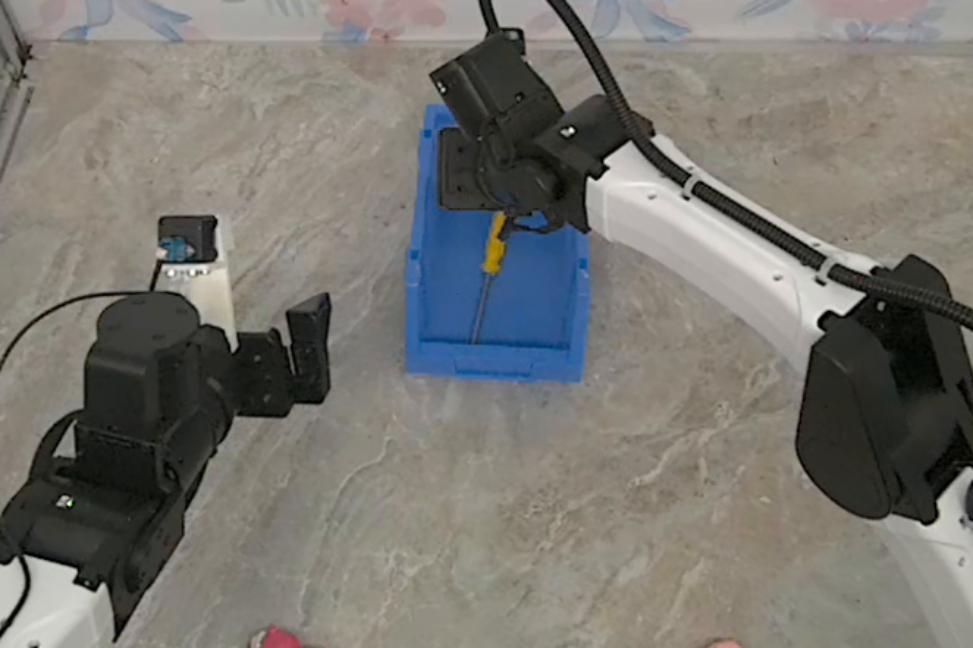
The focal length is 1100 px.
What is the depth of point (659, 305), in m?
1.020
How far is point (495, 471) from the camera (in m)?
0.921
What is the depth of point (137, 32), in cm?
124.8
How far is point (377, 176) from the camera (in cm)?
111.3
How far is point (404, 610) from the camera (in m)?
0.852
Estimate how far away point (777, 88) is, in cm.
119.1
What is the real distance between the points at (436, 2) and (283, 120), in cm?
21.6
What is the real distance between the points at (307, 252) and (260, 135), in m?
0.164
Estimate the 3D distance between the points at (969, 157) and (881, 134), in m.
0.089
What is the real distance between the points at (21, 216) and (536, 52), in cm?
56.6
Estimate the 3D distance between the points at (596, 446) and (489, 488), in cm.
9.9
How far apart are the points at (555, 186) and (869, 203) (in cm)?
51.7
